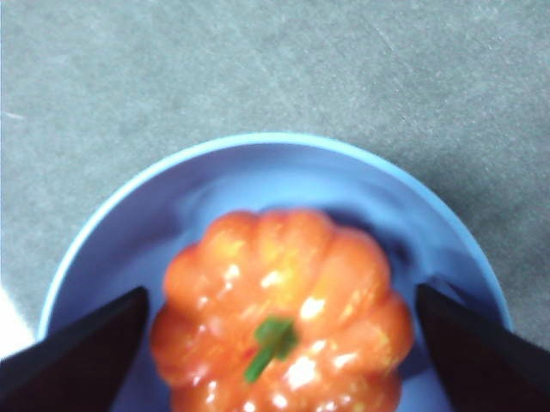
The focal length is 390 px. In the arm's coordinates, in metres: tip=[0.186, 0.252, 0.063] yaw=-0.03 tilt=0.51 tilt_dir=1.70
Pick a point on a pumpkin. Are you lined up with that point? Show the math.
Pumpkin: pixel (280, 314)
Where the gripper would land: (284, 297)
Error right in the picture ≈ -0.001 m
Error up in the picture ≈ -0.003 m
Picture right, in the arm's axes = (cos(yaw), sin(yaw)) = (cos(-0.03), sin(-0.03)) = (1.000, -0.030)
Picture up, in the arm's axes = (-sin(yaw), cos(yaw)) = (0.030, 1.000)
Move = error right × picture right + error up × picture up = -0.001 × (1.000, -0.030) + (-0.003) × (0.030, 1.000) = (-0.001, -0.003) m
New position = tip + move = (0.186, 0.252) + (-0.001, -0.003) = (0.185, 0.249) m
Length of the move = √((-0.001)² + (-0.003)²) = 0.003 m
Lined up (within 0.02 m)? 0.003 < 0.02, so yes
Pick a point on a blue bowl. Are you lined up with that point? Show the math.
Blue bowl: pixel (111, 232)
Where the gripper would land: (284, 297)
Error right in the picture ≈ -0.053 m
Error up in the picture ≈ 0.020 m
Picture right, in the arm's axes = (cos(yaw), sin(yaw)) = (cos(-0.03), sin(-0.03)) = (1.000, -0.030)
Picture up, in the arm's axes = (-sin(yaw), cos(yaw)) = (0.030, 1.000)
Move = error right × picture right + error up × picture up = -0.053 × (1.000, -0.030) + 0.020 × (0.030, 1.000) = (-0.052, 0.022) m
New position = tip + move = (0.186, 0.252) + (-0.052, 0.022) = (0.134, 0.274) m
Length of the move = √((-0.052)² + 0.022²) = 0.056 m
Lined up (within 0.02 m)? 0.056 ≥ 0.02, so no
